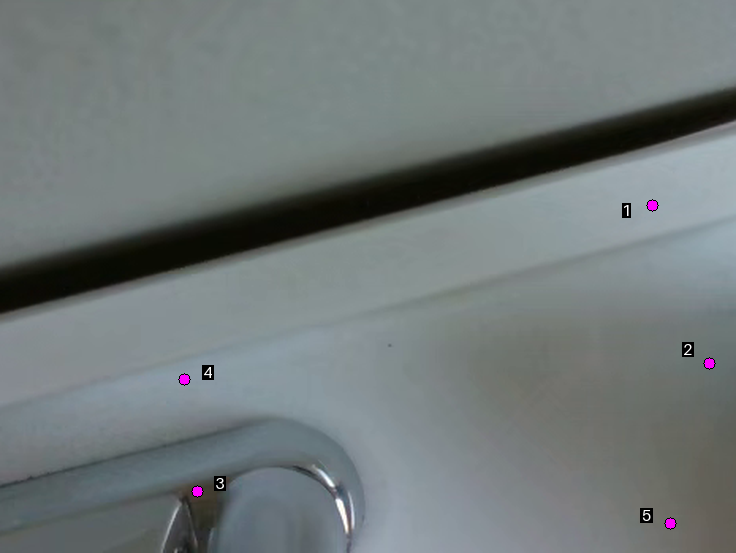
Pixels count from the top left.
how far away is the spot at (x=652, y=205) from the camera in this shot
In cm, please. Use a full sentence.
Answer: From the lens, the spot at (x=652, y=205) is about 20 cm away.
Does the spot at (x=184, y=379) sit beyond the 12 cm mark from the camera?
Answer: Yes
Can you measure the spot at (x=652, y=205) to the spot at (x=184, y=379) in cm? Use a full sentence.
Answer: In the real scene, the spot at (x=652, y=205) and the spot at (x=184, y=379) are separated by 13 cm, point to point.
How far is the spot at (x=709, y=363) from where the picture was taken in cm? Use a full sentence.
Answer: The depth of the spot at (x=709, y=363) is 27 cm.
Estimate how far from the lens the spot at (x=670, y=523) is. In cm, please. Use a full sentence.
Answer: The spot at (x=670, y=523) sits 27 cm from the camera.
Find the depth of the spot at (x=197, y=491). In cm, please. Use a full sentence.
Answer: The spot at (x=197, y=491) appears at a camera distance of 25 cm.
